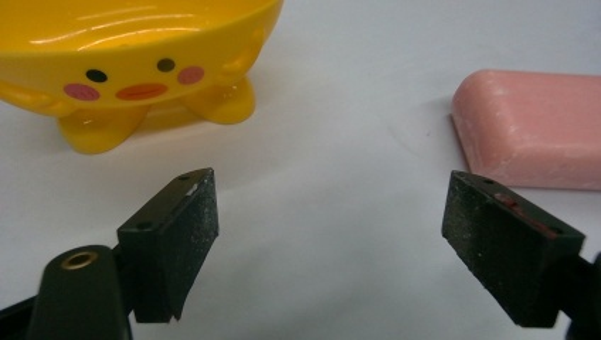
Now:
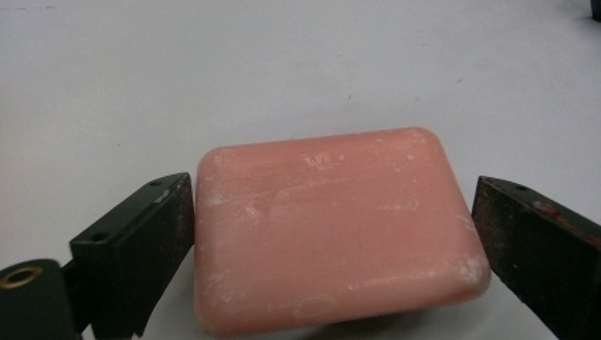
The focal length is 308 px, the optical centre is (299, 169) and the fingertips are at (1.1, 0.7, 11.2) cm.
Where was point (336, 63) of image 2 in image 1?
[506, 48]
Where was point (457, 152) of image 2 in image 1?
out of view
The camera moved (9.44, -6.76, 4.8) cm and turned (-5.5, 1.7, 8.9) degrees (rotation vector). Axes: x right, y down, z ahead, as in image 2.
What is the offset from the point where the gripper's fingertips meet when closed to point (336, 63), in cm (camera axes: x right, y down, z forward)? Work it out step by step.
Match in image 1: (506, 48)
Lens distortion: small
With the camera's turn undone = (506, 48) rotated by (5.5, -1.7, -8.9) degrees = (479, -16)
Shift in x = 479 - 336 = 143 px
Pixels from centre = 479 - 299 = 180 px
Depth = (focal length · move right - pixels from centre · move ahead) / shift = (308 · 9.44 - 180 · 4.8) / 143 = (2907.52 - 864) / 143 = 2043.52 / 143 = 14.3 cm
Right of the camera = (x - centre x) · depth / focal length = (336 - 299) · 14.3 / 308 = 1.7 cm
Down from the camera = (y - centre y) · depth / focal length = (63 - 169) · 14.3 / 308 = -4.9 cm
Offset = (right, down, depth) - fingertips = (1.7, -4.9, 14.3) - (1.1, 0.7, 11.2) = (0.6, -5.6, 3.1) cm
Would closing now pinch that exact spot? no
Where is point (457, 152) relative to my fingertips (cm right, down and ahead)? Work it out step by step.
Match in image 1: out of view, so can't triangulate
Depth by eye ≈ 12.4 cm
Right of the camera = (x - centre x) · depth / focal length = (457 - 299) · 12.4 / 308 = 6.4 cm
Down from the camera = (y - centre y) · depth / focal length = (152 - 169) · 12.4 / 308 = -0.7 cm
Offset = (right, down, depth) - fingertips = (6.4, -0.7, 12.4) - (1.1, 0.7, 11.2) = (5.3, -1.4, 1.2) cm
Would closing now pinch that exact spot? no
